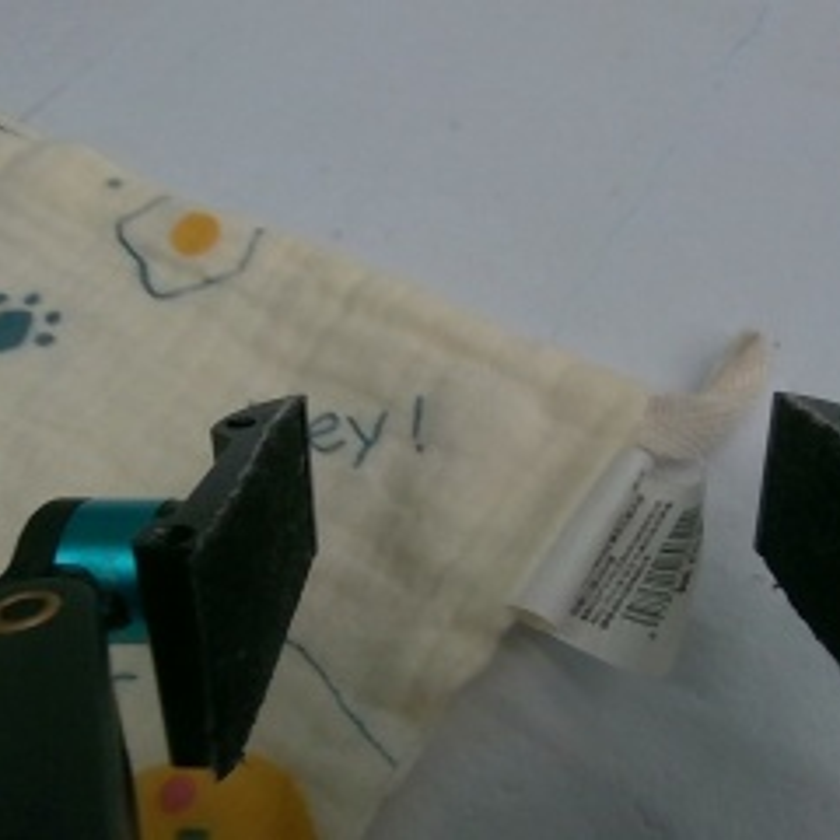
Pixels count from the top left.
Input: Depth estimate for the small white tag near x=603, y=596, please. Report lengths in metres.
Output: 0.109
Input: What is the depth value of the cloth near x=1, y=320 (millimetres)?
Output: 144
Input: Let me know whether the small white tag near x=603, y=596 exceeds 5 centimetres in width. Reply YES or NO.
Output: NO.
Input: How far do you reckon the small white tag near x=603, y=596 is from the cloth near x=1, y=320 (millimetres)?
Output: 122
